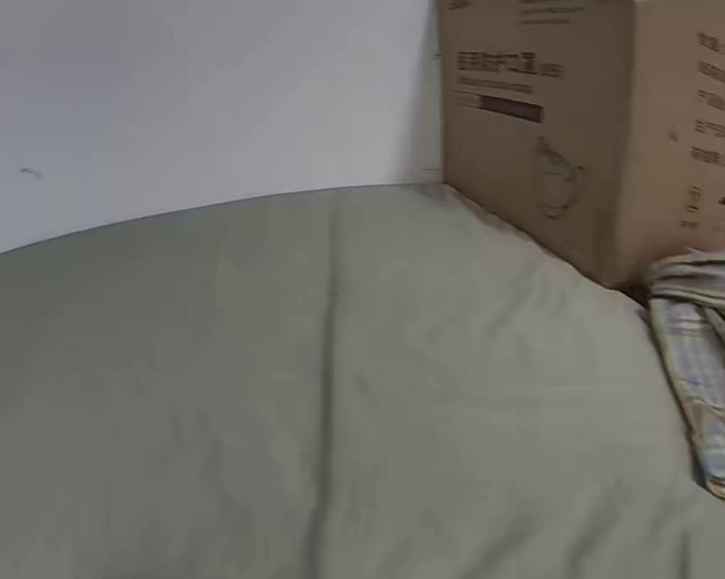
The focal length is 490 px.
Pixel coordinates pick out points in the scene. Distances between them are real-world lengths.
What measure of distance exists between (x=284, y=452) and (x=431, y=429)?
11.7 cm

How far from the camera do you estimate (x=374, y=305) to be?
562 millimetres

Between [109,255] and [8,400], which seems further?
[109,255]

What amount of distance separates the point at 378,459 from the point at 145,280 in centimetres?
48.2

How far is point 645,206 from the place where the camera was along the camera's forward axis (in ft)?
2.026

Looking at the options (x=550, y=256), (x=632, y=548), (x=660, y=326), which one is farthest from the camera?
(x=550, y=256)

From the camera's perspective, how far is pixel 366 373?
0.437m

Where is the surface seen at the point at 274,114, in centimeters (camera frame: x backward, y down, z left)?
(-102.5, -38.7, 17.3)

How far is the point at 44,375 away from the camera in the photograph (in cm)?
44.4

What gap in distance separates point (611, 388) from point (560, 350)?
71 mm

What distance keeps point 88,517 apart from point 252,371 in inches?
8.03

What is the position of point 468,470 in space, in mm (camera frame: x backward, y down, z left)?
(-330, 126, -80)

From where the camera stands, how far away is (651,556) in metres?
0.260

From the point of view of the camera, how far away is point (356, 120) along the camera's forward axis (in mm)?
1080

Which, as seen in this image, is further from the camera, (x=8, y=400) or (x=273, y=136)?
(x=273, y=136)

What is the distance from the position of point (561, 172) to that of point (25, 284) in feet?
2.931

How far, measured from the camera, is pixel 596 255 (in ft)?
2.202

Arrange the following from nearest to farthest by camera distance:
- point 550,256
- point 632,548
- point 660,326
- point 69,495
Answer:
point 632,548 → point 69,495 → point 660,326 → point 550,256

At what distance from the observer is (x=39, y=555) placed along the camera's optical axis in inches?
9.42

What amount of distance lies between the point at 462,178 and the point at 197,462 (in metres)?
0.905

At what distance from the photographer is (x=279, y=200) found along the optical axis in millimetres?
1027

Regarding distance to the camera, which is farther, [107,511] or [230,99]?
[230,99]

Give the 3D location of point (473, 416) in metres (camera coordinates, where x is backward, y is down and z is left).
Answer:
(-0.388, 0.100, -0.093)
